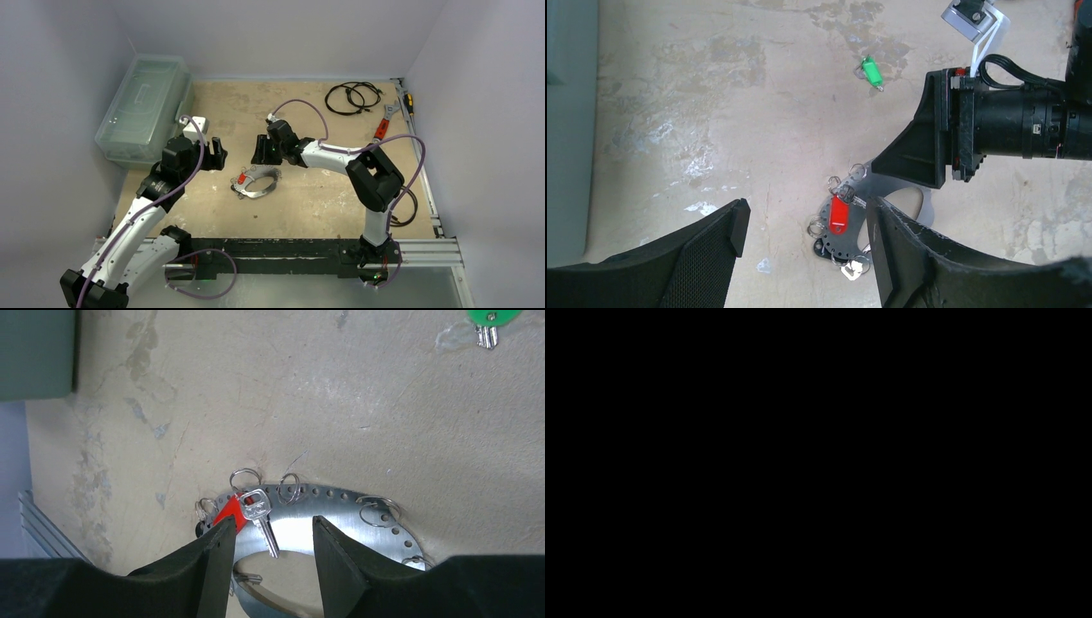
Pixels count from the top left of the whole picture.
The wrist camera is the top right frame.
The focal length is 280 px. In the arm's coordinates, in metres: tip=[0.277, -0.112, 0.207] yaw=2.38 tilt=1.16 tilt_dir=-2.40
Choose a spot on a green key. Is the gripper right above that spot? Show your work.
Green key: at (872, 70)
Going straight down, the gripper lands at: (789, 226)
Gap right in the picture ≈ 0.111 m
Gap up in the picture ≈ 0.222 m
Picture right, in the arm's axes = (cos(yaw), sin(yaw)) = (cos(2.38), sin(2.38)) = (-0.724, 0.690)
Picture up, in the arm's axes = (-sin(yaw), cos(yaw)) = (-0.690, -0.724)
Move = gap right · picture right + gap up · picture up = 0.111 · (-0.724, 0.690) + 0.222 · (-0.690, -0.724) = (-0.234, -0.084) m
Target = tip + move = (0.277, -0.112) + (-0.234, -0.084) = (0.043, -0.196) m
Length of the move = √((-0.234)² + (-0.084)²) = 0.249 m
Lined up (within 0.02 m)? 0.249 ≥ 0.02, so no
